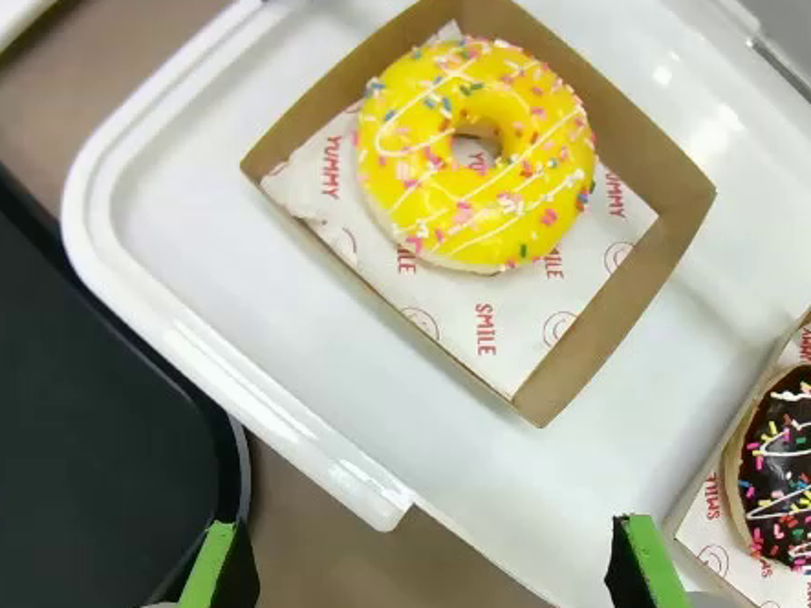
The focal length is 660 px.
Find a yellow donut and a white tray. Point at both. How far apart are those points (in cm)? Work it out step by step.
Yellow donut: at (493, 218), depth ≈ 23.3 cm
White tray: at (174, 238), depth ≈ 23.7 cm
Gap across the image ≈ 12.3 cm
Depth gap = 23.7 - 23.3 = 0.4 cm
Total distance = √(gap across the image² + depth gap²) = √(12.3² + 0.4²) = 12.3 cm
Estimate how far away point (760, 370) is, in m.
0.290
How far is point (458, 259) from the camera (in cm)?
23.9
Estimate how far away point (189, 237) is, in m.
0.239
